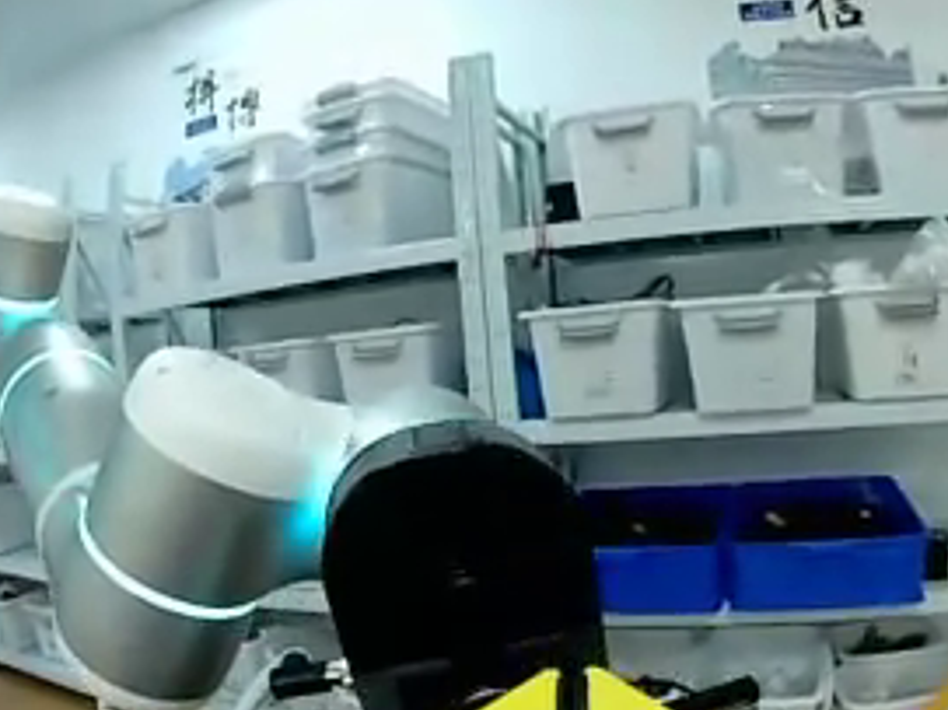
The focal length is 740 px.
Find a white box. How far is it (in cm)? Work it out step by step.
Pixel: (753, 344)
Edge pixels: (689, 359), (814, 347)
Span in pixels = √((814 − 689)² + (359 − 347)²) = 126 px
Real span ≈ 24.7 cm
Distance from the camera = focal length × real span / span in pixels = 740 × 24.7 / 126 = 145.1 cm
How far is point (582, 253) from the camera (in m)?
1.92
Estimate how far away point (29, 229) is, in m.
0.47
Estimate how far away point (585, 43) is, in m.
2.00
